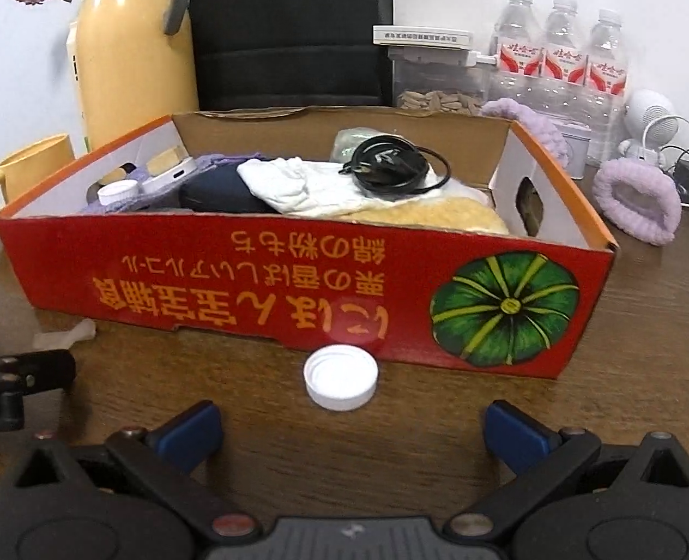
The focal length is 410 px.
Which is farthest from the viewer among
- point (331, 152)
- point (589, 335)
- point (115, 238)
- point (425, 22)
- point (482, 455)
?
point (425, 22)

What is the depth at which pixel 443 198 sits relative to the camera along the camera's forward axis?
18.6 centimetres

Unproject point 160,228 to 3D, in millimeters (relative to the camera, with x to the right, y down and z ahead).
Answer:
(-75, -22, 154)

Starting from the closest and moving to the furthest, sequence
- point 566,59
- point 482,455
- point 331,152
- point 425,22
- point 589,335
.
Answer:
point 482,455 < point 589,335 < point 331,152 < point 566,59 < point 425,22

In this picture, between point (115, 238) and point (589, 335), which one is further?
point (589, 335)

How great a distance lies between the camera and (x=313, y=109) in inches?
13.03

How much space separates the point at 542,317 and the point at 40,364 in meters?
0.21

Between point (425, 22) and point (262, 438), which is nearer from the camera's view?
point (262, 438)

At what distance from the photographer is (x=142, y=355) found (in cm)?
18.1

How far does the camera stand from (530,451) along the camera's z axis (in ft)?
0.31

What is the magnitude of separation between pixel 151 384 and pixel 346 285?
10.1 cm

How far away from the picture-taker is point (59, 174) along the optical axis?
229 millimetres

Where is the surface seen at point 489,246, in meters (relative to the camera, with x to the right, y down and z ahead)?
(0.049, -0.012, 0.132)

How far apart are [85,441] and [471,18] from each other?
58.9 centimetres

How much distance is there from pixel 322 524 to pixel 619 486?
0.185 ft

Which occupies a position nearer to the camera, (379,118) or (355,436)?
(355,436)

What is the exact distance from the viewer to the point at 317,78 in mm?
436

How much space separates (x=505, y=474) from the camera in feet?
0.42

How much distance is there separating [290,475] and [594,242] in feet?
0.48

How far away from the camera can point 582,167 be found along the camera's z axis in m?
0.40

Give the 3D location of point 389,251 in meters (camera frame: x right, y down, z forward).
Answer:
(0.016, -0.010, 0.141)

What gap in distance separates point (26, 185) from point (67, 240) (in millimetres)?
248

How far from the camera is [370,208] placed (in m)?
0.19
